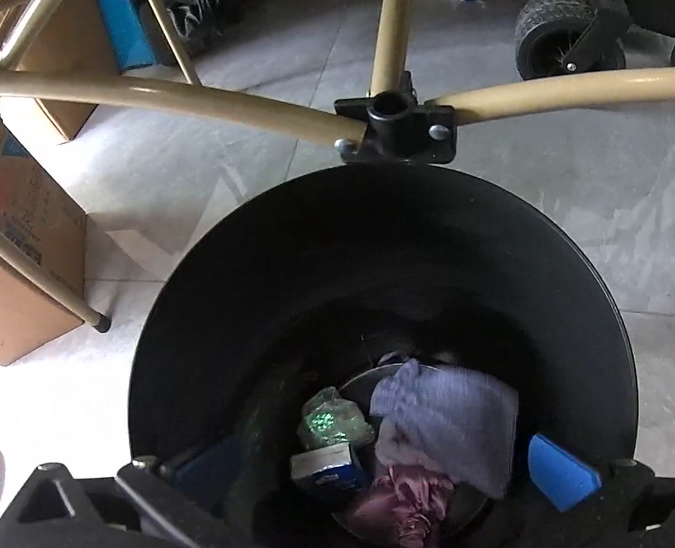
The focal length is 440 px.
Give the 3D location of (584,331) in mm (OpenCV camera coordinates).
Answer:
(112, 24, 177)

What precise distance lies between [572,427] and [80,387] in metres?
0.57

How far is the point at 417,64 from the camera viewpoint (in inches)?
26.96

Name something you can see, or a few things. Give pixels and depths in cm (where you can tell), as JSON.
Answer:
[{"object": "wheeled cart", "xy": [570, 32], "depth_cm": 48.8}, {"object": "black joint", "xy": [395, 130], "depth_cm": 16.8}, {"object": "purple satin cloth", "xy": [403, 507]}, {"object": "grey-blue rag", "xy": [445, 425]}, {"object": "crumpled green wrapper", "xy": [332, 418]}, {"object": "small blue-white box", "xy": [325, 465]}]

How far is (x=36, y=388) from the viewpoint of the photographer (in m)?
0.52

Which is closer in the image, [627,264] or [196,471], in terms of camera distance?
[196,471]

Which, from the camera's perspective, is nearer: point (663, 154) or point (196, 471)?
point (196, 471)

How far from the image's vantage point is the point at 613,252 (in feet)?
1.50

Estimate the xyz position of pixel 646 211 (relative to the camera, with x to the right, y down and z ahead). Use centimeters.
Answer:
(40.1, -9.6, 47.8)

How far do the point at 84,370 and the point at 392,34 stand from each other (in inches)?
21.61

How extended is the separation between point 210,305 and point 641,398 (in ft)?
1.40

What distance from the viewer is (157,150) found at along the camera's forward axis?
2.296 ft

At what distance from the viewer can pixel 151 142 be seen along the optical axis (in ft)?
2.35

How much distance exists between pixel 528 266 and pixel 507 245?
1.5cm

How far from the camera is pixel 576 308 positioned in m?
0.18

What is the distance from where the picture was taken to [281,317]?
0.26m

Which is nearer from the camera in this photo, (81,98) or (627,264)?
(81,98)

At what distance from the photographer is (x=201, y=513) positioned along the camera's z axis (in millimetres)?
68
